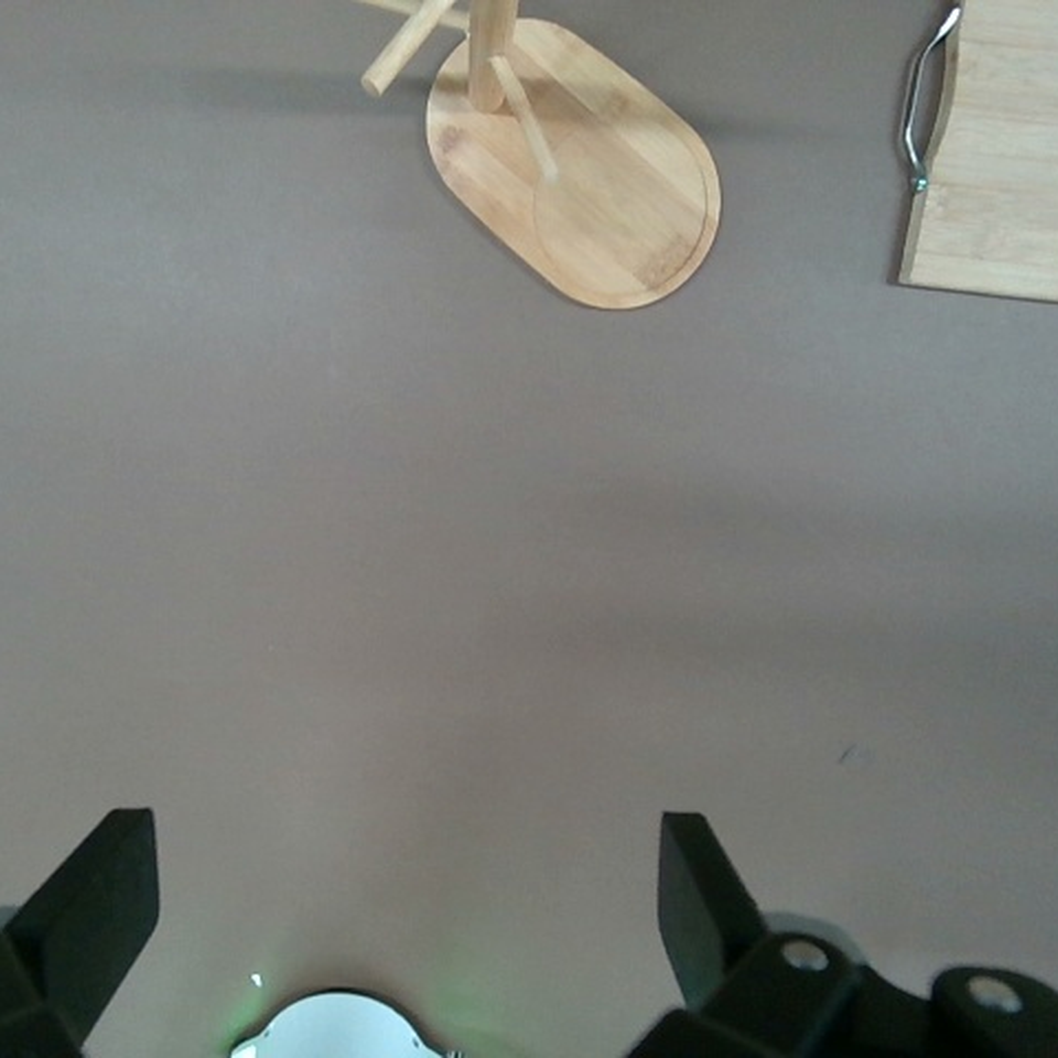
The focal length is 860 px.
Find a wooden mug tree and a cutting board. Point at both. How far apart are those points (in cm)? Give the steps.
Wooden mug tree: pixel (594, 181), depth ≈ 58.3 cm
Cutting board: pixel (1006, 221), depth ≈ 58.3 cm
Offset across the image ≈ 28.5 cm
Depth offset = 58.3 − 58.3 = 0.0 cm
Straight-line distance = √(offset across the image² + depth offset²) = √(28.5² + 0.0²) = 28.5 cm
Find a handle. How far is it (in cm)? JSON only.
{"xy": [918, 166], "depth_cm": 58.4}
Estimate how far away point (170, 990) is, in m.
0.723
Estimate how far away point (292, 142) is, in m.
0.586
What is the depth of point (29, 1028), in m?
0.085
